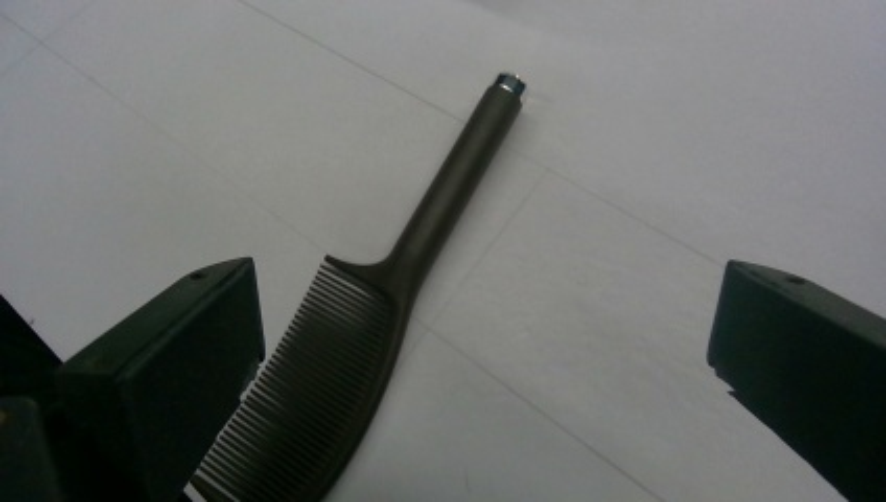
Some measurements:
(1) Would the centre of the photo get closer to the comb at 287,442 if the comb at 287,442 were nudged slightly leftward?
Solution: no
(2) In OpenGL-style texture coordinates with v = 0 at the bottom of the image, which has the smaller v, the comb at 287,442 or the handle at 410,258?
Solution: the comb
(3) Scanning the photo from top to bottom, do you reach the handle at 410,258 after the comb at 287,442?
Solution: no
